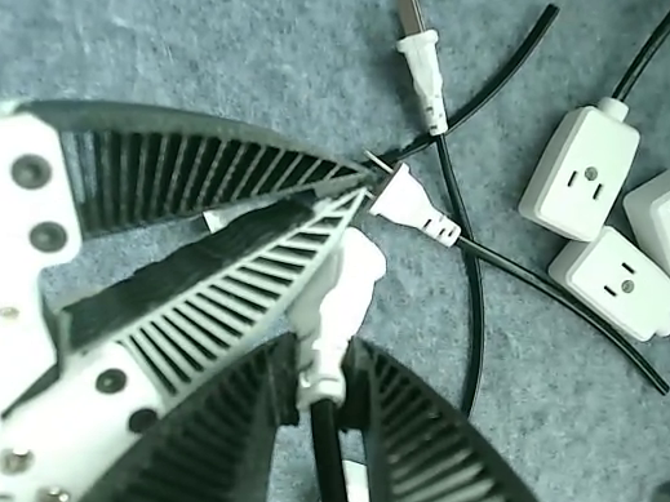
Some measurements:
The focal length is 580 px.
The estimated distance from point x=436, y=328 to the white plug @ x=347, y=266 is 138 mm.
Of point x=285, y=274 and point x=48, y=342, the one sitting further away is point x=285, y=274.
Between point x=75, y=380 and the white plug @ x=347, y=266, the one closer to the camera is point x=75, y=380.
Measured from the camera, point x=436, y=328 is 250 mm away.
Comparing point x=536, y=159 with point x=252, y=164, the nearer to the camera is point x=252, y=164.
